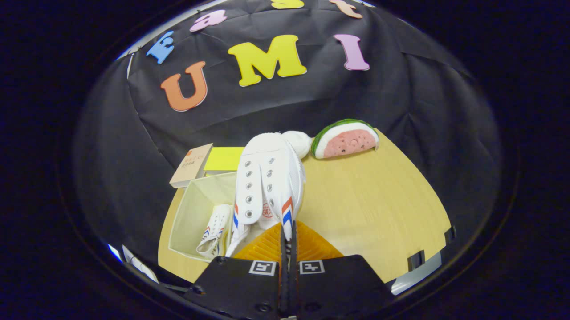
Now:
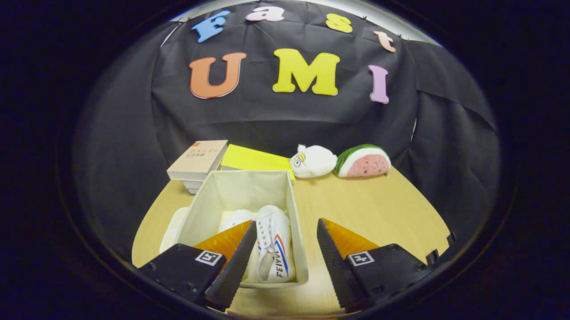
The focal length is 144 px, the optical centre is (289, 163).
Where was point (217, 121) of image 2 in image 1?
[203, 125]
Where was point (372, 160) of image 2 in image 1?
[350, 137]
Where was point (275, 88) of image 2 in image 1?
[242, 83]
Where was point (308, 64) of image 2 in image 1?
[265, 51]
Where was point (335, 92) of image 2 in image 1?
[303, 71]
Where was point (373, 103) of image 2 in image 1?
[351, 72]
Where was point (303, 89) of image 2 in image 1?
[269, 76]
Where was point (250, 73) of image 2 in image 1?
[214, 77]
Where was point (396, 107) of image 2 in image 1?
[382, 72]
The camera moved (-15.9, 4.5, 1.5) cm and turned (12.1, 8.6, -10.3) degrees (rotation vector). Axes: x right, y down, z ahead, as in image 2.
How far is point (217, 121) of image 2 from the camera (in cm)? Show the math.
Same point in image 1: (203, 125)
Lens distortion: too large to triangulate
Depth ≈ 56.4 cm
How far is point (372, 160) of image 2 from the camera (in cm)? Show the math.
Same point in image 1: (350, 137)
Lens distortion: too large to triangulate
Depth ≈ 47.3 cm
